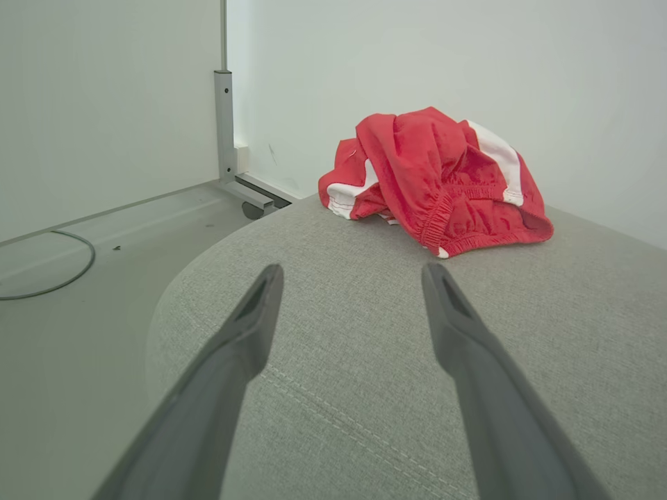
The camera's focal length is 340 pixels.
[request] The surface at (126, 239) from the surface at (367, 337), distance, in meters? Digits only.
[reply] 0.841
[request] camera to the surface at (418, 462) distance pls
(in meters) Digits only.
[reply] 0.196
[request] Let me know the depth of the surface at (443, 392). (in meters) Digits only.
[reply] 0.223
